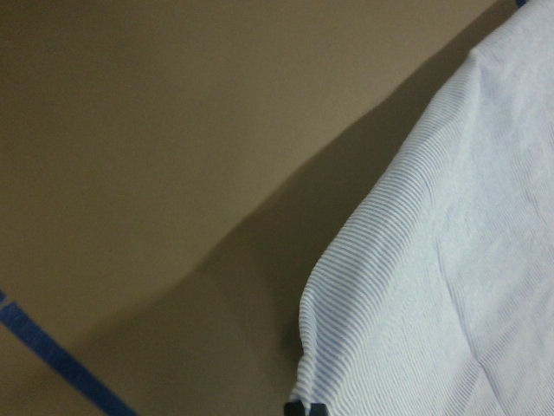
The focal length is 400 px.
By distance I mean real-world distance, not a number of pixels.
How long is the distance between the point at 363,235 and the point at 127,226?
0.368ft

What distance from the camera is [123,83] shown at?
0.188m

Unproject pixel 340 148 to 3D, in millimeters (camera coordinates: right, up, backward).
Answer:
(37, 37, -238)

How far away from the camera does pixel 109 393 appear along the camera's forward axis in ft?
0.620

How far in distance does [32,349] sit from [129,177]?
0.087 m

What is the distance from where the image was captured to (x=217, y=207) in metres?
0.209

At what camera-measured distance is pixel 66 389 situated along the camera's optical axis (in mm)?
181

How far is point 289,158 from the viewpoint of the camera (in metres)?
0.225

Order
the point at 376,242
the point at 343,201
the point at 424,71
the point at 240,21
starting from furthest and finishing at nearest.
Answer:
the point at 424,71
the point at 343,201
the point at 240,21
the point at 376,242

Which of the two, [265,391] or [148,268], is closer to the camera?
[148,268]

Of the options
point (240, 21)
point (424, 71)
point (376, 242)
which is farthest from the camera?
point (424, 71)

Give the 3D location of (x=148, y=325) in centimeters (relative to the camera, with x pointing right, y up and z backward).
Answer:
(-6.3, -5.6, -19.7)

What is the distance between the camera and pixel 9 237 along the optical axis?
171 millimetres

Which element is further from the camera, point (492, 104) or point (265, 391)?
point (492, 104)

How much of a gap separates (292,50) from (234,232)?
105mm

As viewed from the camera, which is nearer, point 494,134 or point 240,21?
point 240,21

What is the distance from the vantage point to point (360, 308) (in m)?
0.175

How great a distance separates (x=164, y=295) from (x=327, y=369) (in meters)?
0.088

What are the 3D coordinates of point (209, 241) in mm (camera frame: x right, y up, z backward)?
(-35, -16, -208)

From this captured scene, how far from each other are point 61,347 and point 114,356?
2.3 centimetres

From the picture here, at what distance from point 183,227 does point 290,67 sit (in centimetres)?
10.5

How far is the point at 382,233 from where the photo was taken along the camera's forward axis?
0.191 m

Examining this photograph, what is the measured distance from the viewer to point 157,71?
0.194 metres
